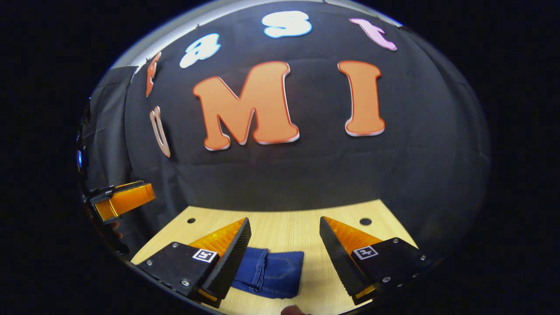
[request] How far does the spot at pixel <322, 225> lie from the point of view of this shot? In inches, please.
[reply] Roughly 5.3 in.
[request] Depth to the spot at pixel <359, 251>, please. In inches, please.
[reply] That's 2.5 in.
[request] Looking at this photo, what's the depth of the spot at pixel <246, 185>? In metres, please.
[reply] The camera is 0.572 m from the spot at pixel <246, 185>.
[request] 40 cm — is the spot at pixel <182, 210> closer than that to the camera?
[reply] No.
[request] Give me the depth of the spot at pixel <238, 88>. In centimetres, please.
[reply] About 41.1 cm from the camera.
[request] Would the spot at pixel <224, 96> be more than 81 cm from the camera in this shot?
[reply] No.
